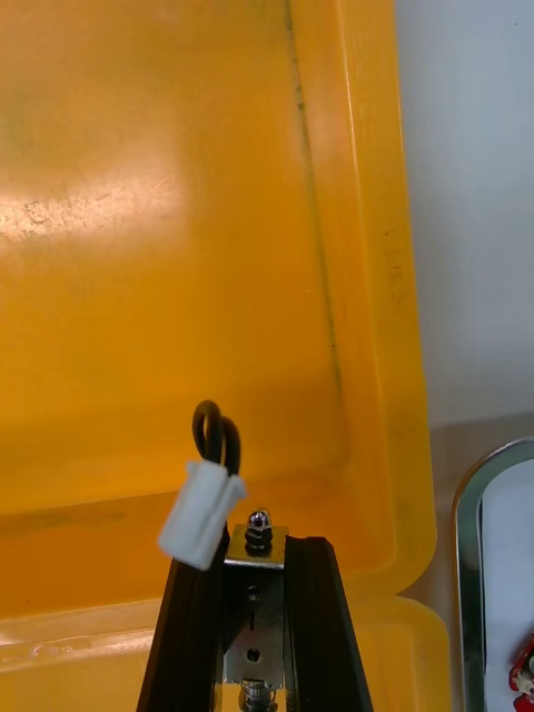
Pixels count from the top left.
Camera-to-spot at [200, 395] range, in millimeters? 220 millimetres.
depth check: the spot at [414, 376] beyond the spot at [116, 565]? No.
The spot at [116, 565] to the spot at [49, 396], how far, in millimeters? 88 millimetres.
